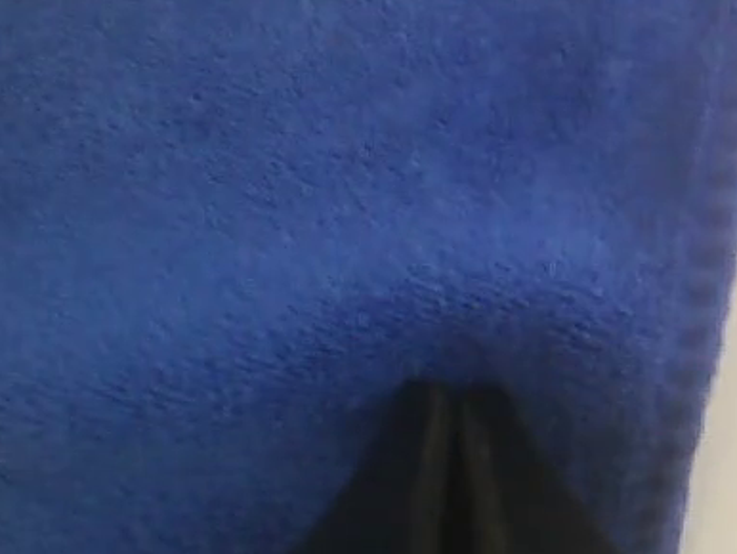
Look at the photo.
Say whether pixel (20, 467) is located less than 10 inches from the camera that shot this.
yes
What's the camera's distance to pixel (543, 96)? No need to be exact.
Roughly 4 inches from the viewpoint.
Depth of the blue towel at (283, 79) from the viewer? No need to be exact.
5 inches.
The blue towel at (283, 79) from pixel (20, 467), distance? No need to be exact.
It's about 2 inches.
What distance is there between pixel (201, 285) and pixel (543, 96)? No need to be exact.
My estimate is 2 inches.
